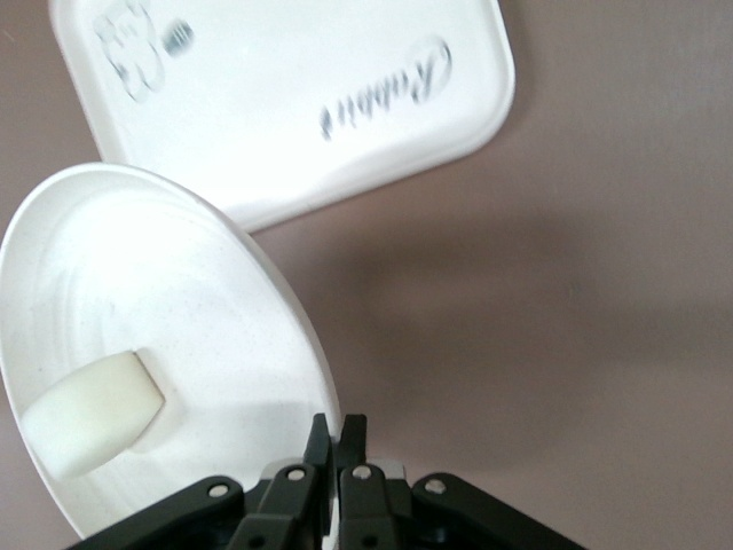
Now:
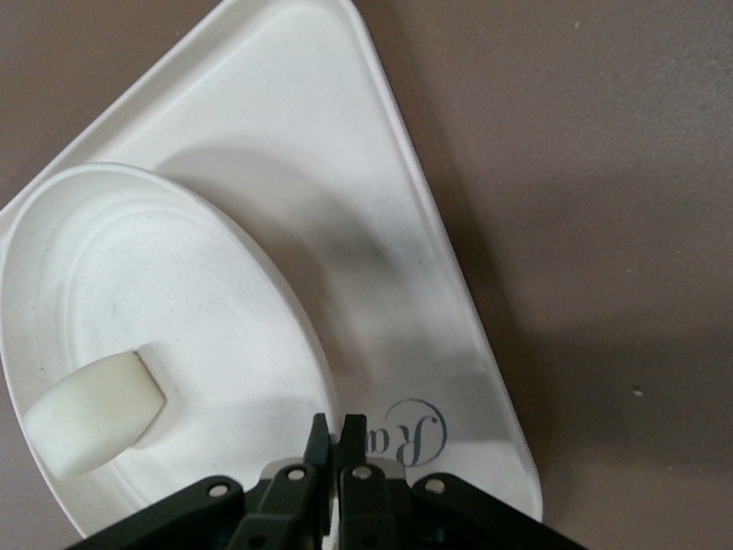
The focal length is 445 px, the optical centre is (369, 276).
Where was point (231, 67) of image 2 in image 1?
out of view
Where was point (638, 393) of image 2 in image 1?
out of view
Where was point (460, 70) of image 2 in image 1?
out of view
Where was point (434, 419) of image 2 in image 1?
[443, 55]
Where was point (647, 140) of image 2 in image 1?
out of view
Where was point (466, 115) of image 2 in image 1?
out of view
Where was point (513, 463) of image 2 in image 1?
[497, 75]
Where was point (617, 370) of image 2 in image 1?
out of view
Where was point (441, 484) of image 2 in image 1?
on the gripper
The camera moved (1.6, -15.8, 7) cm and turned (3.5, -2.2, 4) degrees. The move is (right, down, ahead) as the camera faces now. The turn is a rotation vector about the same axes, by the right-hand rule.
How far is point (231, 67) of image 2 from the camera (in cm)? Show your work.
Match in image 1: out of view, so can't triangulate
Estimated depth ≈ 17.1 cm
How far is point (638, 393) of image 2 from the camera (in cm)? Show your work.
Match in image 1: out of view, so can't triangulate
Estimated depth ≈ 13.4 cm
